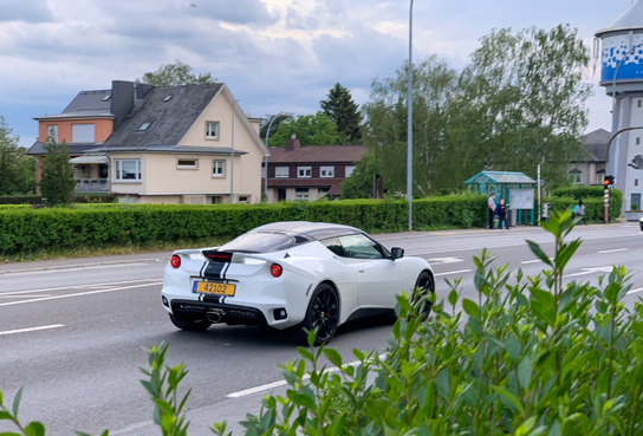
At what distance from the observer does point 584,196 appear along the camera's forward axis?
197 feet

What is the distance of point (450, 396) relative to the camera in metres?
2.02

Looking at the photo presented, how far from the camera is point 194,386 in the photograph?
24.0 feet

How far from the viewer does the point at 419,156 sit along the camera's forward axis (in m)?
62.0

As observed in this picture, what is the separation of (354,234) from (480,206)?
30339 mm

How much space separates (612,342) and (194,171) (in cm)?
5726

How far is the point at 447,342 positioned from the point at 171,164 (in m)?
55.7

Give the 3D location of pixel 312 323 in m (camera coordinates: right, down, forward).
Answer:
(-0.10, 1.21, 9.03)

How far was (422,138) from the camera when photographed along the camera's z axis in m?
61.5

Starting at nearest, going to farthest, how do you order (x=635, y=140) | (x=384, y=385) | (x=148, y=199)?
(x=384, y=385), (x=148, y=199), (x=635, y=140)

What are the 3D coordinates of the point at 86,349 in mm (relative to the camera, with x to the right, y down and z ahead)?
(-2660, 1488, 8945)

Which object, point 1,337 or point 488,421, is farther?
point 1,337

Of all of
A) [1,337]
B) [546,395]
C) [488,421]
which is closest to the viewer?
[546,395]

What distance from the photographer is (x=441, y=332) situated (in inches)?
126

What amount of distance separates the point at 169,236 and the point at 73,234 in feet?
11.1

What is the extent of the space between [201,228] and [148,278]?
866cm

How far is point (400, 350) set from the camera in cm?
283

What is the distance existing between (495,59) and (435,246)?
39854 millimetres

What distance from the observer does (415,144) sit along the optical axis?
61293mm

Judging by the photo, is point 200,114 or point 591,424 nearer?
point 591,424

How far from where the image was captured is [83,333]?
9.87 metres

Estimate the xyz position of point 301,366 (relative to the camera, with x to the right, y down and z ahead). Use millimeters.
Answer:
(-61, 467, 2458)

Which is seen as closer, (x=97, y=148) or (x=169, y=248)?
(x=169, y=248)
